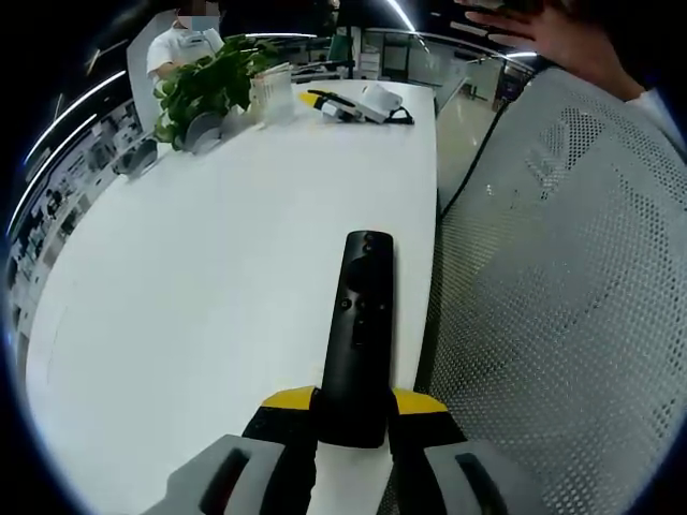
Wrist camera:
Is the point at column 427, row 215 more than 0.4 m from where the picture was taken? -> No
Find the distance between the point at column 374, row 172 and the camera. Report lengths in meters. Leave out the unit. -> 0.255
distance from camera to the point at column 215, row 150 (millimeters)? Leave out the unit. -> 349
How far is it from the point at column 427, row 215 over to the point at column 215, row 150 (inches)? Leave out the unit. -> 17.1
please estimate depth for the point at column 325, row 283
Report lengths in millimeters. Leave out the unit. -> 165
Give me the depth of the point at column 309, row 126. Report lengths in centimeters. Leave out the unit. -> 37.5
